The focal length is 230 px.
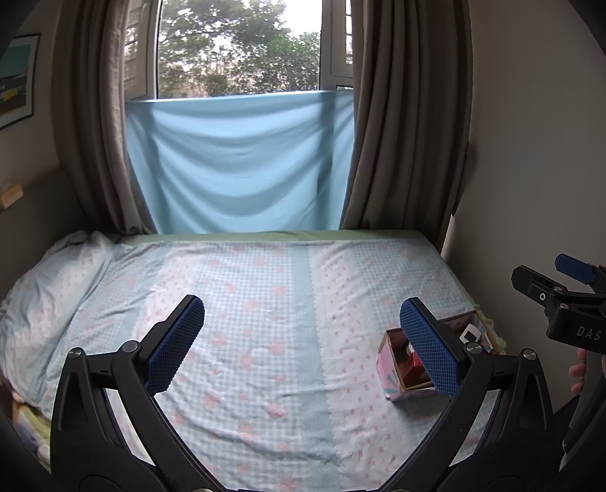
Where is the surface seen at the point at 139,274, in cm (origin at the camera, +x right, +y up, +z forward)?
(-67.3, -18.0, 76.9)

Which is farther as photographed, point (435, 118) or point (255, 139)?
point (255, 139)

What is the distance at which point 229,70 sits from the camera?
889mm

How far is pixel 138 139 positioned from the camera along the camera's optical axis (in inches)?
37.62

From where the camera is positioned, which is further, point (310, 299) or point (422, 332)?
point (310, 299)

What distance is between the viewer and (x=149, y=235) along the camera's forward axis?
101.0cm

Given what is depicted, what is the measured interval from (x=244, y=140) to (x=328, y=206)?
56.5cm

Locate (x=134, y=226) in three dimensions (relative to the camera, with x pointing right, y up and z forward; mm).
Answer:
(-888, 25, 988)

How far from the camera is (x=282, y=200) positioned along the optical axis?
1.223 meters

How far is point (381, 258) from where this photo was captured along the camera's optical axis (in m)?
0.897

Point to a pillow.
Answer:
(49, 287)

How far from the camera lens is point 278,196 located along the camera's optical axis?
1.213m

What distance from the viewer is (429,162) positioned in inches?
37.89

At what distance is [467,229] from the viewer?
921 millimetres

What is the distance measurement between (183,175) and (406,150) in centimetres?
111.2

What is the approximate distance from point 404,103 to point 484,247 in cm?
71.2

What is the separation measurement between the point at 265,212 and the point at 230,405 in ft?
3.213

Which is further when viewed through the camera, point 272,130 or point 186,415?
point 272,130
